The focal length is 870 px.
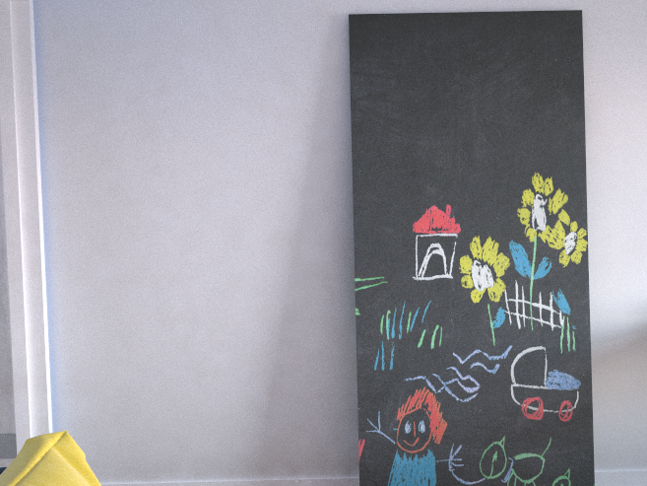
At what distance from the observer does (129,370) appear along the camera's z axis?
3643 mm

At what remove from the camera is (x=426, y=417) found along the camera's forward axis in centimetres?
352

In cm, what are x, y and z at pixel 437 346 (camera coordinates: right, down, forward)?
(46, 42, 354)

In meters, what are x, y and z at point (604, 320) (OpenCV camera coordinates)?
(1.19, 0.33, 3.74)

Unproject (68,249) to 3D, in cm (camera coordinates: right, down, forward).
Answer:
(-107, 3, 362)

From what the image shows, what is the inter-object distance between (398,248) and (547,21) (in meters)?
1.11

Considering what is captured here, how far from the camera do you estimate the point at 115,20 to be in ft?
11.9

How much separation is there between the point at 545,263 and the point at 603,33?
3.25 ft

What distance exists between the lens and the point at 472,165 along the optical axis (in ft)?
11.8

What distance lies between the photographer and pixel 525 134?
3628 millimetres

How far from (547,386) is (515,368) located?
0.15 meters

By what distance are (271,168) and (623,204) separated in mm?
1491

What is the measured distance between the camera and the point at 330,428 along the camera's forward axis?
3.69 metres

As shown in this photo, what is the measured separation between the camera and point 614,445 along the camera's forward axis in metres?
3.76

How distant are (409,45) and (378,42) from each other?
13 cm

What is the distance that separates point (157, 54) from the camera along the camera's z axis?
11.9 ft

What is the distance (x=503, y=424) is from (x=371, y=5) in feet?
5.89

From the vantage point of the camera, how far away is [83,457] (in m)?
1.59
